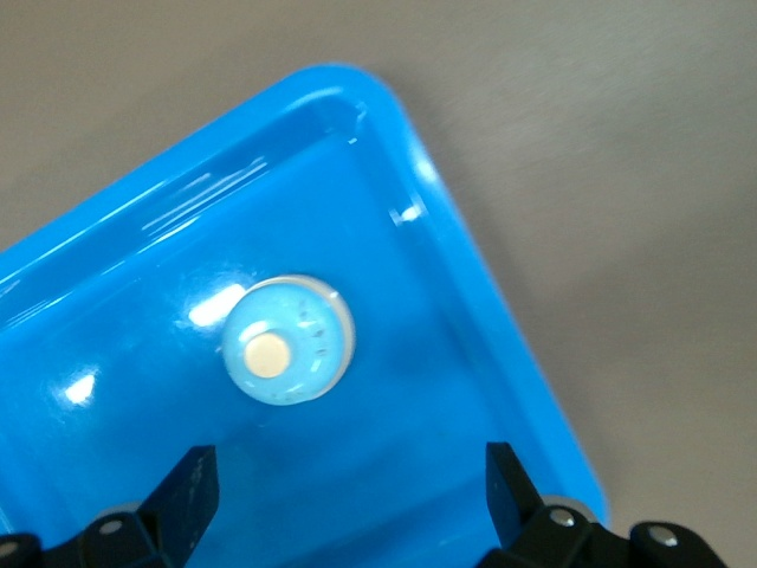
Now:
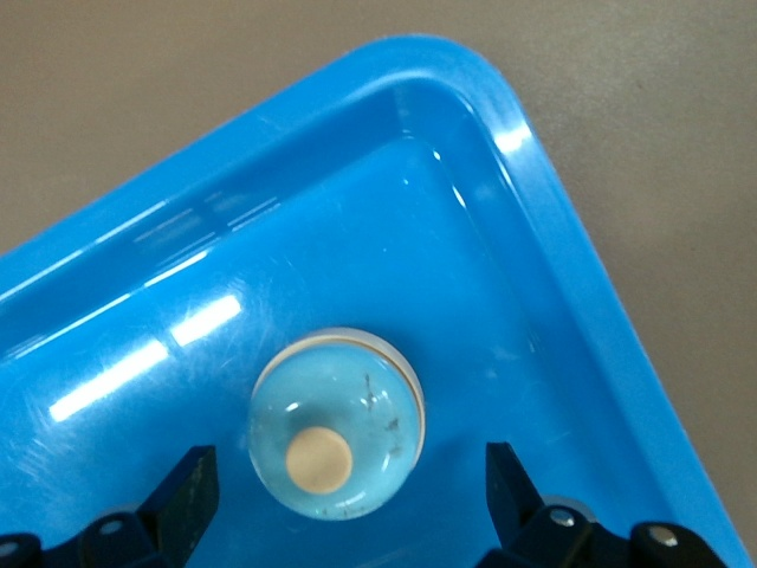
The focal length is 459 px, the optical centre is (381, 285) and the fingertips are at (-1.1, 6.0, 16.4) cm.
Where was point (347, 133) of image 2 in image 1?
[290, 132]
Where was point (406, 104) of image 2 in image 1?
[327, 112]
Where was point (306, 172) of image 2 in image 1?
[265, 159]
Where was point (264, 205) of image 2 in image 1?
[235, 183]
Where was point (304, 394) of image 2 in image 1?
[259, 315]
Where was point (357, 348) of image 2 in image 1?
[298, 284]
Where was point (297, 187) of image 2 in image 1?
[260, 170]
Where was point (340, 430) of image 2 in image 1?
[283, 336]
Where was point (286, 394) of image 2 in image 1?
[247, 316]
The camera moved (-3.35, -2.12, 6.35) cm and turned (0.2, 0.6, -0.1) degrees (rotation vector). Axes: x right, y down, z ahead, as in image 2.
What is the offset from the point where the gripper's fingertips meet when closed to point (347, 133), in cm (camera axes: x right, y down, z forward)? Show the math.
Match in image 1: (290, 132)
Lens distortion: small
Without the rotation = (290, 132) rotated by (-0.2, -0.6, 0.1) degrees = (285, 133)
Parallax in x = 285 - 347 = -62 px
Pixels from centre = 285 - 381 = -96 px
Depth = (focal length · move right - pixels from centre · move ahead) / parallax = (459 · (-3.35) - (-96) · 6.35) / (-62) = (-1537.65 - (-609.6)) / (-62) = -928.05 / (-62) = 15.0 cm
Right of the camera = (x - centre x) · depth / focal length = (347 - 381) · 15.0 / 459 = -1.1 cm
Down from the camera = (y - centre y) · depth / focal length = (133 - 285) · 15.0 / 459 = -5.0 cm
From the fingertips = (right, down, depth) - fingertips = (-1.1, -5.0, 15.0) - (-1.1, 6.0, 16.4) = (0.0, -11.0, -1.4) cm
Is that point where the fingertips would close? no
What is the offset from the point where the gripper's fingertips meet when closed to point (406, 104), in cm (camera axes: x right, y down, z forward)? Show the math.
Match in image 1: (327, 112)
Lens distortion: small
Without the rotation = (327, 112) rotated by (-0.2, -0.6, 0.1) degrees = (322, 114)
Parallax in x = 322 - 406 = -84 px
Pixels from centre = 322 - 381 = -59 px
Depth = (focal length · move right - pixels from centre · move ahead) / parallax = (459 · (-3.35) - (-59) · 6.35) / (-84) = (-1537.65 - (-374.65)) / (-84) = -1163 / (-84) = 13.8 cm
Right of the camera = (x - centre x) · depth / focal length = (406 - 381) · 13.8 / 459 = 0.8 cm
Down from the camera = (y - centre y) · depth / focal length = (104 - 285) · 13.8 / 459 = -5.4 cm
From the fingertips = (right, down, depth) - fingertips = (0.8, -5.4, 13.8) - (-1.1, 6.0, 16.4) = (1.9, -11.4, -2.6) cm
Is that point where the fingertips would close? no
